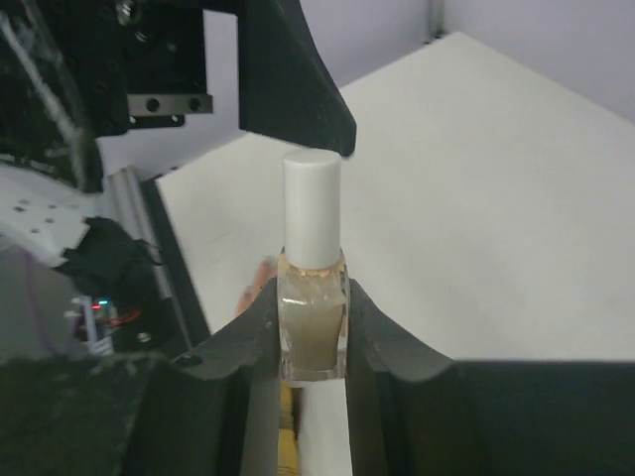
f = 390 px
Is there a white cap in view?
Yes
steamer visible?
No
